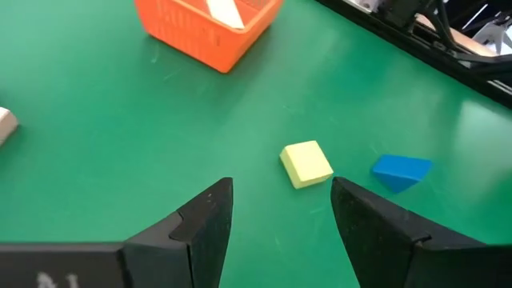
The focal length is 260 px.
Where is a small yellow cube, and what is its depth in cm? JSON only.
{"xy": [306, 163], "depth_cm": 19.6}
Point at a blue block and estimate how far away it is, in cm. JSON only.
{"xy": [400, 170], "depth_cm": 21.5}
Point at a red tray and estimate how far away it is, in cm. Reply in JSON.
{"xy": [203, 19], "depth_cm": 20.4}
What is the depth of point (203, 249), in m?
0.07
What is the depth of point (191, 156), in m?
0.19
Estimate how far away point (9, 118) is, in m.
0.16
